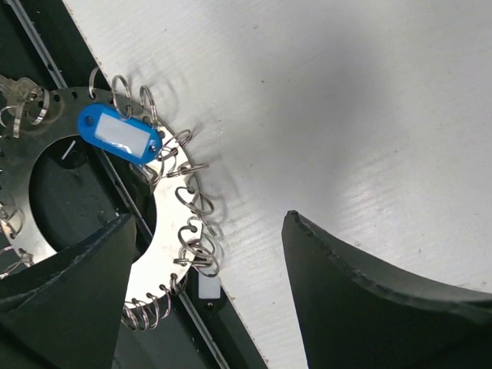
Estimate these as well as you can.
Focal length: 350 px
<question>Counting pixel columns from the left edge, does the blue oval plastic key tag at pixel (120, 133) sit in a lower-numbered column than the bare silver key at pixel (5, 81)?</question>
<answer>No</answer>
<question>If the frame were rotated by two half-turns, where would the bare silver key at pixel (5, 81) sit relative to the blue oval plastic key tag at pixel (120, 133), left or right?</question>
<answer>Left</answer>
